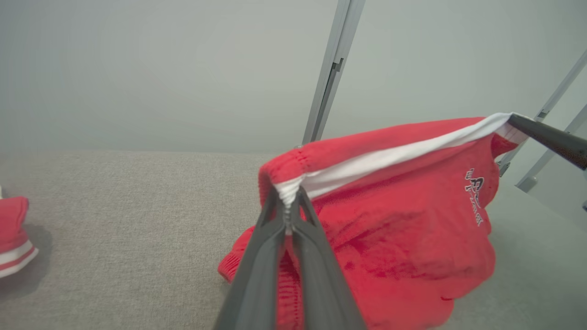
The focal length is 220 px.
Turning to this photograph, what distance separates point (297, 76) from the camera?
58.8 centimetres

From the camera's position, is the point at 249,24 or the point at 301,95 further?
the point at 301,95

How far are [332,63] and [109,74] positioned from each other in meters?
0.52

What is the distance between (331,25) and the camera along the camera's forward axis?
21.27 inches

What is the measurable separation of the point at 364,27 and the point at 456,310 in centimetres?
62.2

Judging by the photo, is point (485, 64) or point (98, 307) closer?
point (98, 307)

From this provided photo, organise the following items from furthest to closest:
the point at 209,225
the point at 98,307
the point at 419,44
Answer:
the point at 419,44 > the point at 209,225 > the point at 98,307

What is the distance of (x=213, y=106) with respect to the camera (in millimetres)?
573

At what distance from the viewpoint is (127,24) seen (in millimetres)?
432

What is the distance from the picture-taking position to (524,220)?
1.232ft

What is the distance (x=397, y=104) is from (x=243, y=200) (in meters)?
0.66

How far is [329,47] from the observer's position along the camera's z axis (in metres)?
0.57

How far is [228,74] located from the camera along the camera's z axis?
541mm

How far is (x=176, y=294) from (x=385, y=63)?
0.71 m

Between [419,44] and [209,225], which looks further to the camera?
[419,44]

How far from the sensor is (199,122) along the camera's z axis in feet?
1.93

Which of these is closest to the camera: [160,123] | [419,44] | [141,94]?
[141,94]

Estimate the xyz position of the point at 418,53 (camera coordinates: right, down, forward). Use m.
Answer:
(0.360, -0.349, 0.645)

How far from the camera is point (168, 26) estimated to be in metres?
0.45

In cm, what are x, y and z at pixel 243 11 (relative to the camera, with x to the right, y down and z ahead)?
(-10.7, -34.9, 47.5)

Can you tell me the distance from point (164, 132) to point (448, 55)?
2.784 feet

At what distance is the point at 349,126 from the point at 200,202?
1.957ft

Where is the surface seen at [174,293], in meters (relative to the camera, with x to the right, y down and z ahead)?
(-0.091, 0.091, 0.168)
